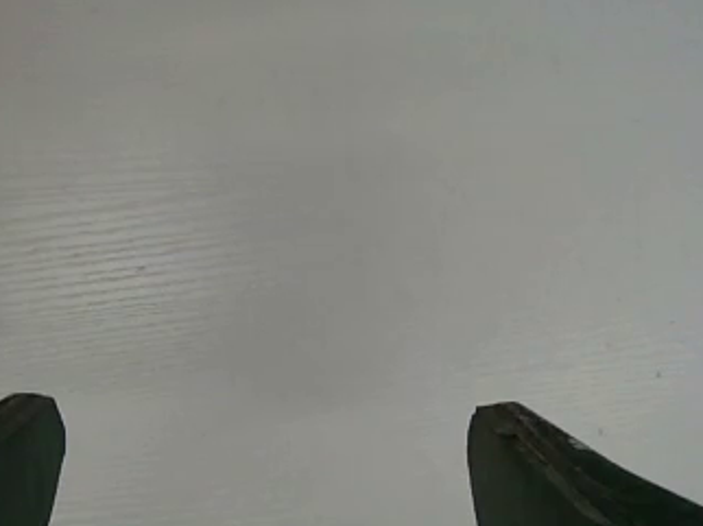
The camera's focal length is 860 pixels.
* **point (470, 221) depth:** 38.7 centimetres
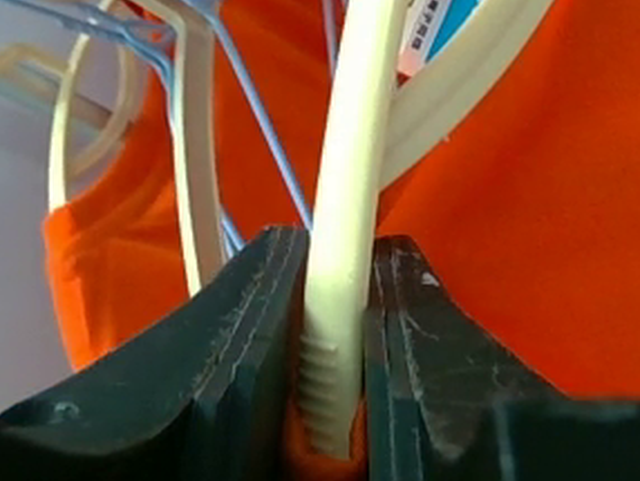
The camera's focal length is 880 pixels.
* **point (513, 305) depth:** 18.2 centimetres
